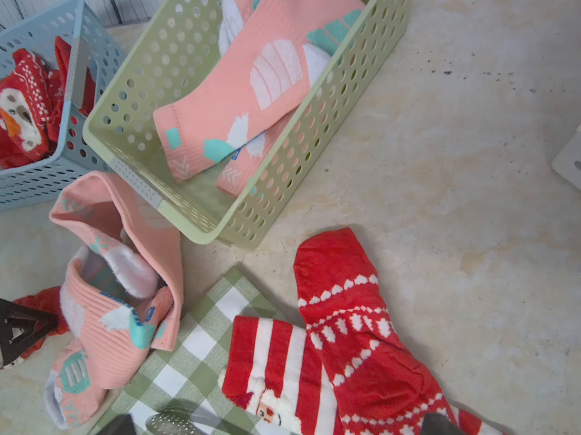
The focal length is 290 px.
### How much lateral travel brings the tool tip in line with the salmon-pink sock located at (306, 12)? Don't use digits.
right by two centimetres

### What vertical jog, in the end effector's frame, puts the fingertips in line with the salmon-pink sock located at (306, 12)? Don't use digits.
up by fifteen centimetres

### From the end effector's own viewpoint, up or down to point at the green basket located at (174, 56)?
up

### how much do we shift the wrist sideways to center the fingers on the fuzzy red sock located at (388, 390)
Don't use digits.
right by eight centimetres

### What left-right shift would put the TCP in line with the woven checked cloth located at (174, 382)? Don't use digits.
left by ten centimetres

